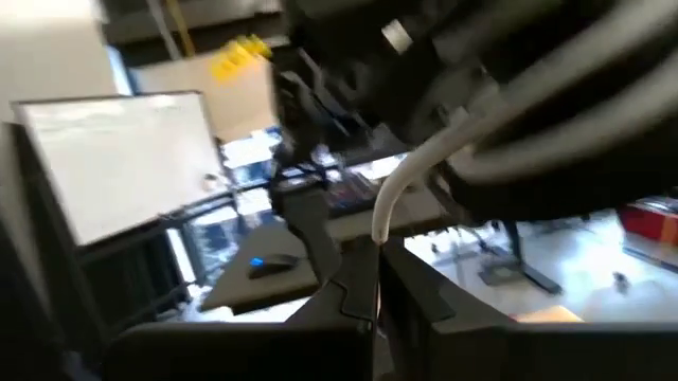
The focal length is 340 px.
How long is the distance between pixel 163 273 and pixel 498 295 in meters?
2.412

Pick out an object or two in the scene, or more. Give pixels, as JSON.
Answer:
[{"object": "thin white cord", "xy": [394, 196]}]

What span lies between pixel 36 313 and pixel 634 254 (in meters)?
2.818

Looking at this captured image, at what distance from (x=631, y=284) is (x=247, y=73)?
10.106 feet

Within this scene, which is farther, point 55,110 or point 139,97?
point 139,97

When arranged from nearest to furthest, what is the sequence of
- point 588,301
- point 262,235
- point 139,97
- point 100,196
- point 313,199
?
point 313,199 → point 262,235 → point 588,301 → point 100,196 → point 139,97

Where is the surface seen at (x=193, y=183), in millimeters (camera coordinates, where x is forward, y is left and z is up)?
(2673, 1197, 61)

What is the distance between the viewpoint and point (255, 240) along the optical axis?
43.92 inches

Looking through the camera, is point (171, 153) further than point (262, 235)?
Yes

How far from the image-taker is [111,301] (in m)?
2.202

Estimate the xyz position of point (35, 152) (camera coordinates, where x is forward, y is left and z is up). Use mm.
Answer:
(1893, 1740, 215)

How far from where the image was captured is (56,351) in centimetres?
38.8

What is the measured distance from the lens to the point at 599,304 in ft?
5.883

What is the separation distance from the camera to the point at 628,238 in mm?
2328

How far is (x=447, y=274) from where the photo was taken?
246.3 centimetres

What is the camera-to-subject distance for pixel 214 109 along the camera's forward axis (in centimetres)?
295.1

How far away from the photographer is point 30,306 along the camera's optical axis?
1.243 ft

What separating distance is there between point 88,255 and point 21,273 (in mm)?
2086
